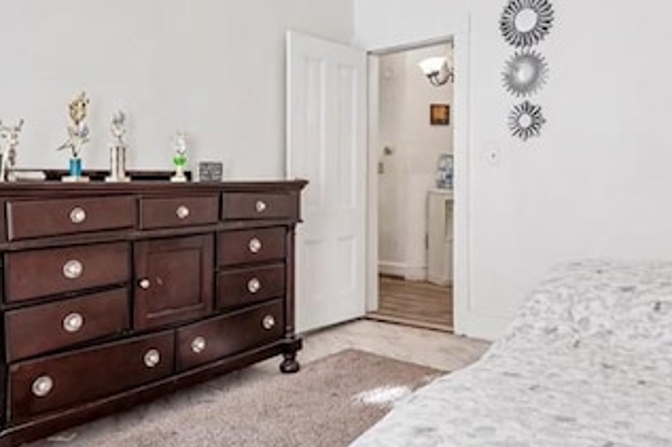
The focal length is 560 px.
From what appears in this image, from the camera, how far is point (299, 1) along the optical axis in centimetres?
375

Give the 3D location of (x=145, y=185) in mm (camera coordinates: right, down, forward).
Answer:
(-771, -166, 2325)

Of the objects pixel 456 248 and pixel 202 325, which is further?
pixel 456 248

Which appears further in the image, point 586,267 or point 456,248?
point 456,248

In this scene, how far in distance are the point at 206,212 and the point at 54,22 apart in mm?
1105

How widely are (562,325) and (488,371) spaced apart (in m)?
0.66

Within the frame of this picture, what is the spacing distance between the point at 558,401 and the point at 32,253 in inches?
70.8

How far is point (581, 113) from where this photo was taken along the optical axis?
3.16 meters

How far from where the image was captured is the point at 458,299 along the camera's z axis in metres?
3.80

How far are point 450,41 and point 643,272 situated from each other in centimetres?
206

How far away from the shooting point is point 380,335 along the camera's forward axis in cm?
385

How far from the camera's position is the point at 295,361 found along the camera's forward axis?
3.12 metres

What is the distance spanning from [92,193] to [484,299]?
2.48 metres

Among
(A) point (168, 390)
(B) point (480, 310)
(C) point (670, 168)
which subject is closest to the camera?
(A) point (168, 390)

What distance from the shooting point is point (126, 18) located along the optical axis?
110 inches

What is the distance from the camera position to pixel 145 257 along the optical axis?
237 cm

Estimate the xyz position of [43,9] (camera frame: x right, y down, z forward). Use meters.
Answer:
(-1.30, -0.97, 2.50)

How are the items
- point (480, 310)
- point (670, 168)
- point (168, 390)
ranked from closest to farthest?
1. point (168, 390)
2. point (670, 168)
3. point (480, 310)

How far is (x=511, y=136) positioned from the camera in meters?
3.45

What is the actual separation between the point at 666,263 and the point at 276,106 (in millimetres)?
2404

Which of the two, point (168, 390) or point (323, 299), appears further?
point (323, 299)

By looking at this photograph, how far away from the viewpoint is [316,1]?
12.7 feet

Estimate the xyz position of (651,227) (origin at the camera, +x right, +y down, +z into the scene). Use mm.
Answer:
(1705, 14, 2960)
